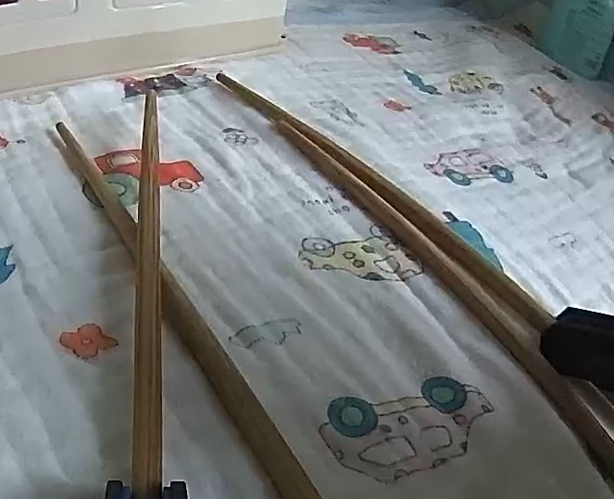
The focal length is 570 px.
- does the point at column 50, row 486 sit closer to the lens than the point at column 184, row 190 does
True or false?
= True
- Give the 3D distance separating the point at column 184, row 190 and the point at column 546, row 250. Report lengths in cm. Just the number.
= 15.8
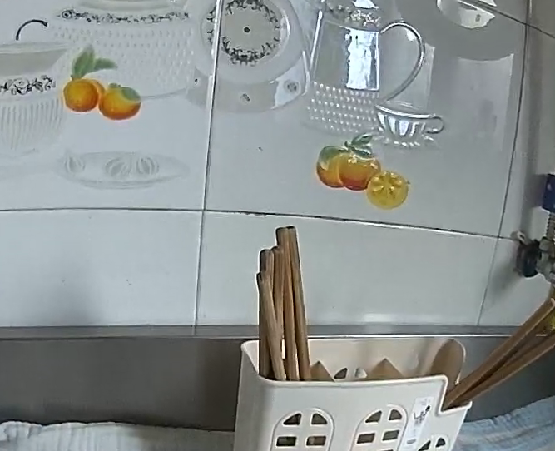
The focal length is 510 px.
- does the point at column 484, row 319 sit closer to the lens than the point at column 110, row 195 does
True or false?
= False
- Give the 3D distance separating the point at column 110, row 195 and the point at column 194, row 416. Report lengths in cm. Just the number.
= 21.9
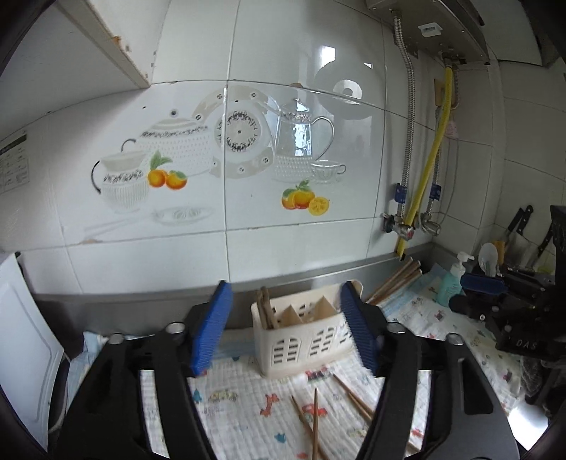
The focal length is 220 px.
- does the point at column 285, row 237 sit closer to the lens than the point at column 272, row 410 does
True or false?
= False
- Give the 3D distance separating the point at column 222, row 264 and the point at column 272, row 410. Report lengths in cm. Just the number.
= 27.1
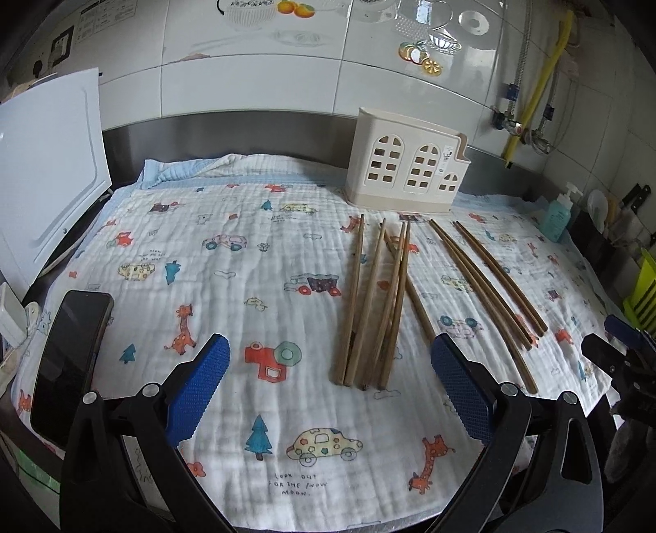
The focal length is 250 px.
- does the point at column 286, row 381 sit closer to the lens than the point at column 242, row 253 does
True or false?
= True
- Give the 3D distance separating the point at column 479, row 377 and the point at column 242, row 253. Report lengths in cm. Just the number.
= 24.4
